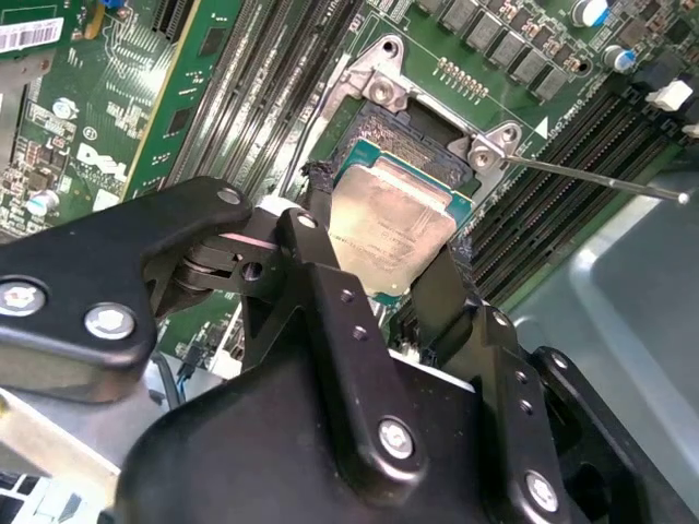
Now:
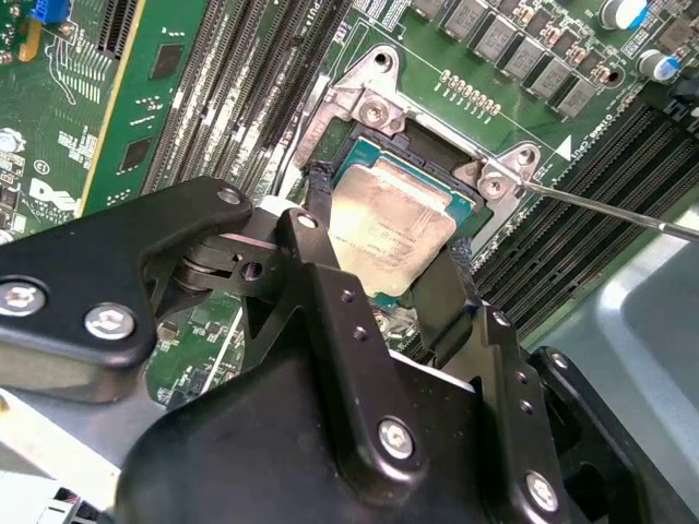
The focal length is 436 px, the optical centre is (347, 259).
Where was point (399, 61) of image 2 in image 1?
[403, 49]
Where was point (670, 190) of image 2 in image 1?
[630, 166]
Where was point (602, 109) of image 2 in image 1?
[573, 95]
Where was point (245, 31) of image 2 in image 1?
[276, 19]
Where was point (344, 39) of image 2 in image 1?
[358, 29]
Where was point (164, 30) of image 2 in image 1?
[213, 15]
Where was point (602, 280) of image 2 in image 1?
[574, 246]
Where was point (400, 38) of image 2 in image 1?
[405, 29]
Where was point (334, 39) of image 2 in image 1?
[350, 28]
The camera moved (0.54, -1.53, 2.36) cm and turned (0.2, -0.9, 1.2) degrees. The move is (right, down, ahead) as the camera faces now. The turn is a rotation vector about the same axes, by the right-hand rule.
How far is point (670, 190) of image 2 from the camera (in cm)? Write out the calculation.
Match in image 1: (630, 166)
Lens distortion: small
Corrected for the turn = (630, 166) rotated by (-0.2, 0.9, -1.2) degrees = (638, 161)
Disparity in x = 638 - 670 = -32 px
Pixels from centre = 638 - 347 = 291 px
Depth = (focal length * move right - pixels from centre * move ahead) / disparity = (436 * 0.54 - 291 * 2.36) / (-32) = (235.44 - 686.76) / (-32) = -451.32 / (-32) = 14.1 cm
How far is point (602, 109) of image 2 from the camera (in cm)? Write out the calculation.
Match in image 1: (573, 95)
Lens distortion: small
Corrected for the turn = (573, 95) rotated by (-0.2, 0.9, -1.2) degrees = (578, 91)
Disparity in x = 578 - 602 = -24 px
Pixels from centre = 578 - 347 = 231 px
Depth = (focal length * move right - pixels from centre * move ahead) / disparity = (436 * 0.54 - 231 * 2.36) / (-24) = (235.44 - 545.16) / (-24) = -309.72 / (-24) = 12.9 cm
